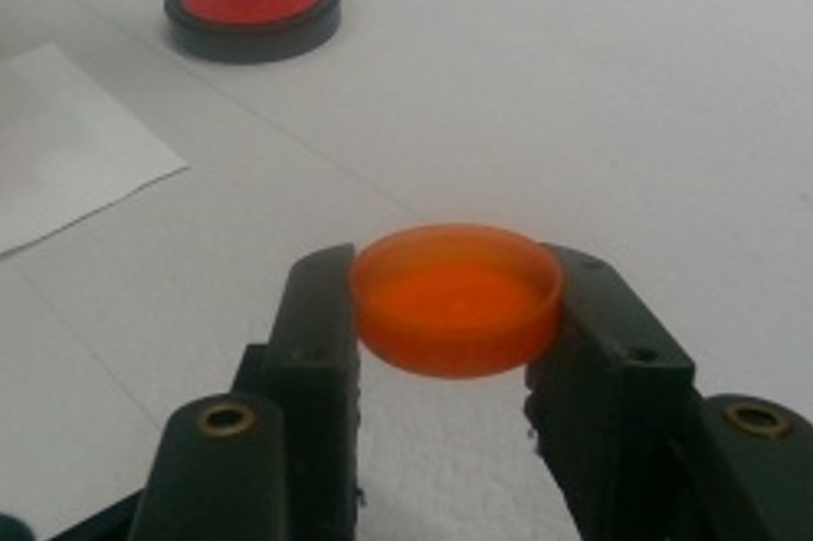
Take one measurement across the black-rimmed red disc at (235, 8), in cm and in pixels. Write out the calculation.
Actual size ≈ 6.7 cm
Opposite edges: (165, 8), (339, 8)
Size in pixels = 339 - 165 = 174 px
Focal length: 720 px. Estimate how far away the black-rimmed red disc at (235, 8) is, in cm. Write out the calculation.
Distance from the camera = focal length × actual size / size in pixels = 720 × 6.7 / 174 = 27.7 cm
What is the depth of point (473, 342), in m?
0.084
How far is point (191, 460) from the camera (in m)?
0.063
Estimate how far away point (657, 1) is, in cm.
29.7
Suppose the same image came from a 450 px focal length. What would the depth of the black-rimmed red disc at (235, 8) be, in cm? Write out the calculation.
Distance from the camera = focal length × actual size / size in pixels = 450 × 6.7 / 174 = 17.3 cm
